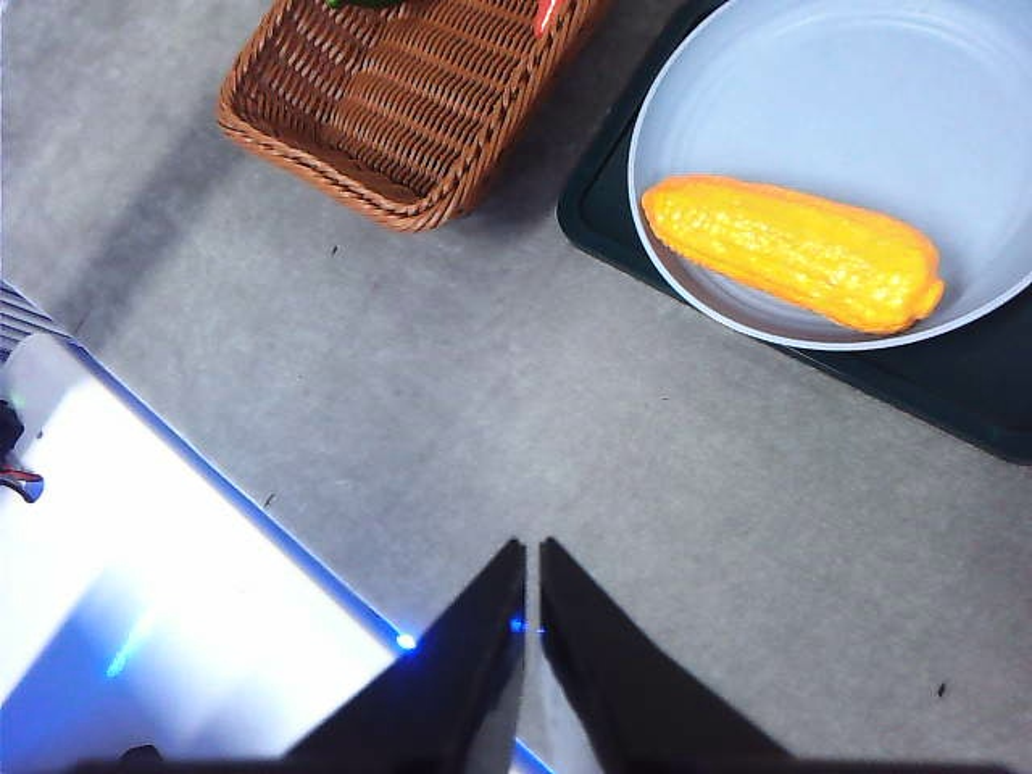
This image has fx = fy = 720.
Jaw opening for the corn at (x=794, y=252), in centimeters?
4.6
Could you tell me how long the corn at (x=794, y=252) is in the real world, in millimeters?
137
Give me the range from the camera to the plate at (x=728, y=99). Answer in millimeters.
382
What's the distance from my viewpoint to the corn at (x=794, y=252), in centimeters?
31.2
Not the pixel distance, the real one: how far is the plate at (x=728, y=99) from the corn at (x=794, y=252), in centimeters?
11.6
